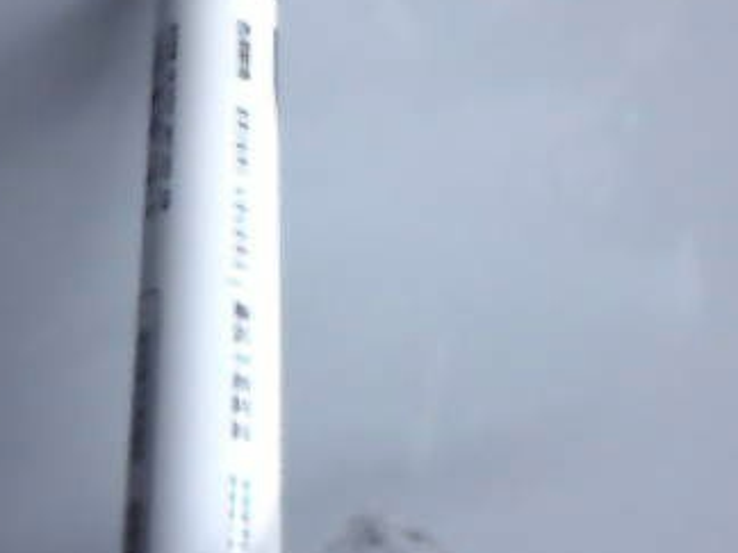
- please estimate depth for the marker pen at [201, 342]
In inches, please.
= 4
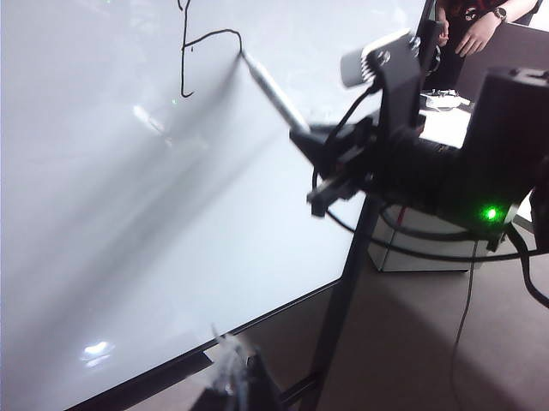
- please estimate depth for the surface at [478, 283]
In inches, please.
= 76
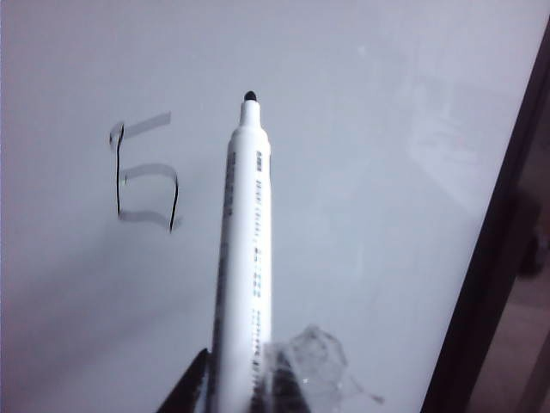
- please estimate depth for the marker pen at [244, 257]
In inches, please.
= 4
